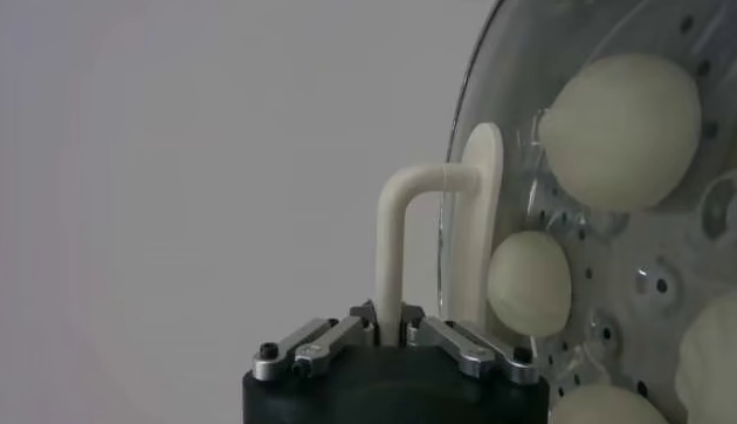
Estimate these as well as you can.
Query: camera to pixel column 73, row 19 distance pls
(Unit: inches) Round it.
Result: It's about 19 in away.
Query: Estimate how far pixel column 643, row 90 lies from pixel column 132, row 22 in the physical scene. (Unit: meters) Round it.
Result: Looks like 0.56 m.
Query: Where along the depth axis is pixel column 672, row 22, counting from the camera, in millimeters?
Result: Estimated at 183 mm.
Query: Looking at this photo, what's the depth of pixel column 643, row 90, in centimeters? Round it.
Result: Its depth is about 17 cm.
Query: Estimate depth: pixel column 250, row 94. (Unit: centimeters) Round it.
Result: Close to 50 cm.
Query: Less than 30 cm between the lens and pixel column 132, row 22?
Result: nope
